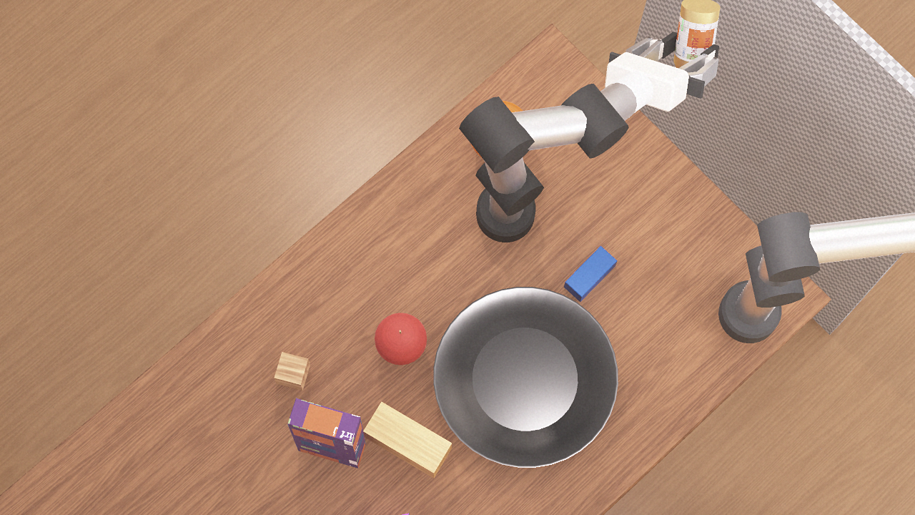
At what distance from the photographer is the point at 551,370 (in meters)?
2.282

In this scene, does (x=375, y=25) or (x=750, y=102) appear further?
(x=375, y=25)

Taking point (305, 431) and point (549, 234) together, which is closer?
point (305, 431)

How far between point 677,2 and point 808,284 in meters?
0.567

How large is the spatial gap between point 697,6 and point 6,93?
155.1 centimetres

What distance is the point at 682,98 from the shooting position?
7.039ft

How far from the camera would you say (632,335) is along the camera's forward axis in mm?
2301

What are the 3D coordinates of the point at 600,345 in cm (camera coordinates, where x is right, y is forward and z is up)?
(18.6, 227.8, -11.5)

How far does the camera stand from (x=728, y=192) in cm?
305.6

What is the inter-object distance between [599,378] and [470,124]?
45.3 cm

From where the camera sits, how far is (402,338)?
2231mm

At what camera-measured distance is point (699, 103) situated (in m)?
2.881

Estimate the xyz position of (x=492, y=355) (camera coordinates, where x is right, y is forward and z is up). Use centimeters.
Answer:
(4.5, 228.6, -12.9)

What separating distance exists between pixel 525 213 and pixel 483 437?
11.91 inches

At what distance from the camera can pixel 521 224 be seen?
2.306 m

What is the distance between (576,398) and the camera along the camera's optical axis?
2.271m

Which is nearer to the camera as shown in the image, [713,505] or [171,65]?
[713,505]

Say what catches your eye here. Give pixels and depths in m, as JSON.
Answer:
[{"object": "block", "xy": [590, 274], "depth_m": 2.297}, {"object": "box", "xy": [327, 433], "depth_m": 2.078}]
